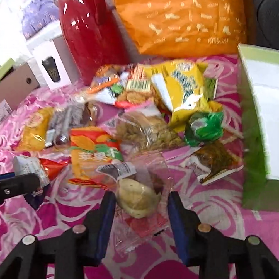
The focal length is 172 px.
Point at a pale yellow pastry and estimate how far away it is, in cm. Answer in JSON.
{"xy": [138, 197], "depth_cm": 10.6}
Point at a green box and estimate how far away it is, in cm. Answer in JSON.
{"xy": [254, 144], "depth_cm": 12.3}
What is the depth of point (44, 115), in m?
0.272
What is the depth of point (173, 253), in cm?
12.9
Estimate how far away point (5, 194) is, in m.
0.118
